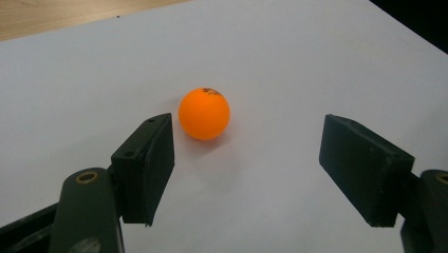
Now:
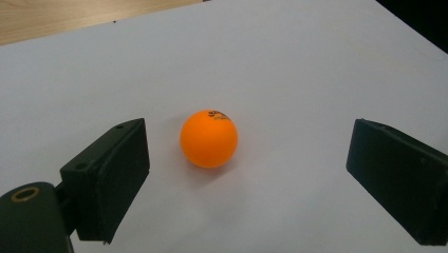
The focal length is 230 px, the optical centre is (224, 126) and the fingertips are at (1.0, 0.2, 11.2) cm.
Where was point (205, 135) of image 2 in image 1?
[200, 109]
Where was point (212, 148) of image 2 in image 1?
[207, 119]
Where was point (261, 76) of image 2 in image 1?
[253, 64]
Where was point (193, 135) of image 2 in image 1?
[190, 110]
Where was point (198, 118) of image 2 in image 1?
[194, 95]
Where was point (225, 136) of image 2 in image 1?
[218, 110]
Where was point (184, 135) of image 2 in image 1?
[182, 111]
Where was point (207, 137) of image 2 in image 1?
[202, 110]
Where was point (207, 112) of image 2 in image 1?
[202, 88]
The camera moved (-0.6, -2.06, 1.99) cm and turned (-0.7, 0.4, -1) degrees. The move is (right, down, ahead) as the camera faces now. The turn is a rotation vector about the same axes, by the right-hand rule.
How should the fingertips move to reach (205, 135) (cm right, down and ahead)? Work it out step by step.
Same point in image 1: (200, 109)
Lens distortion: small
Corrected for the turn = (200, 109) rotated by (0.7, -0.4, 1) degrees = (199, 106)
Disparity in y = 106 - 135 = -29 px
Pixels from centre = 106 - 126 = -20 px
Depth = (focal length · move down - pixels from centre · move ahead) / disparity = (230 · (-2.06) - (-20) · 1.99) / (-29) = (-473.8 - (-39.8)) / (-29) = -434 / (-29) = 15.0 cm
Right of the camera = (x - centre x) · depth / focal length = (205 - 224) · 15.0 / 230 = -1.2 cm
Down from the camera = (y - centre y) · depth / focal length = (135 - 126) · 15.0 / 230 = 0.6 cm
From the fingertips = (right, down, depth) - fingertips = (-1.2, 0.6, 15.0) - (1.0, 0.2, 11.2) = (-2.2, 0.4, 3.8) cm
Would the fingertips close on that exact spot? no
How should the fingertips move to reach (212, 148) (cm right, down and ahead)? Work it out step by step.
Same point in image 1: (207, 119)
Lens distortion: small
Corrected for the turn = (207, 119) rotated by (0.7, -0.4, 1) degrees = (206, 116)
Disparity in y = 116 - 148 = -32 px
Pixels from centre = 116 - 126 = -10 px
Depth = (focal length · move down - pixels from centre · move ahead) / disparity = (230 · (-2.06) - (-10) · 1.99) / (-32) = (-473.8 - (-19.9)) / (-32) = -453.9 / (-32) = 14.2 cm
Right of the camera = (x - centre x) · depth / focal length = (212 - 224) · 14.2 / 230 = -0.7 cm
Down from the camera = (y - centre y) · depth / focal length = (148 - 126) · 14.2 / 230 = 1.4 cm
From the fingertips = (right, down, depth) - fingertips = (-0.7, 1.4, 14.2) - (1.0, 0.2, 11.2) = (-1.7, 1.2, 3.0) cm
Would the fingertips close on that exact spot? no
